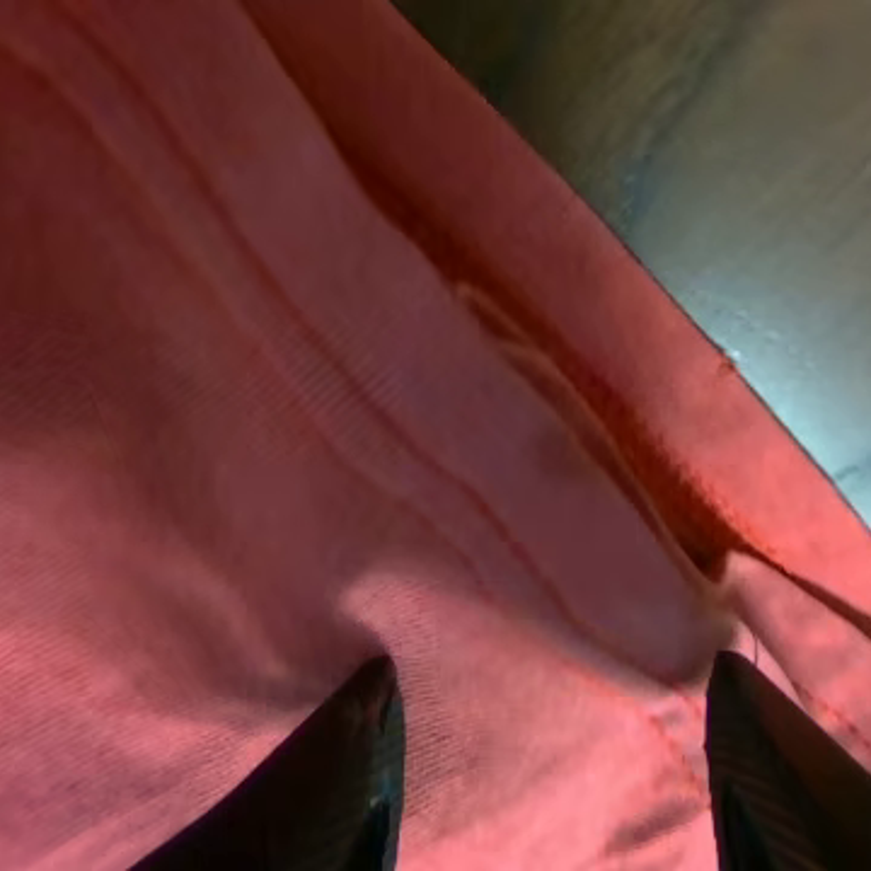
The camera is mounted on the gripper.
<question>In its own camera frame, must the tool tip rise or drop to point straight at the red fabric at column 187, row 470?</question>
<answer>Shift up.</answer>
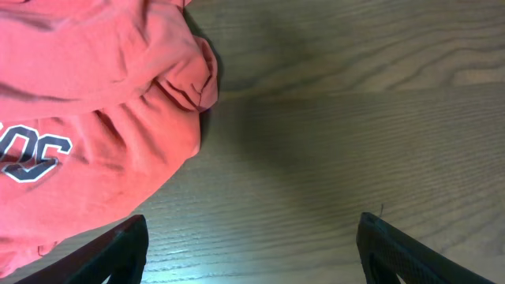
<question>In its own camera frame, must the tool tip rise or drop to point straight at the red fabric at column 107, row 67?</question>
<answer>Shift up.</answer>
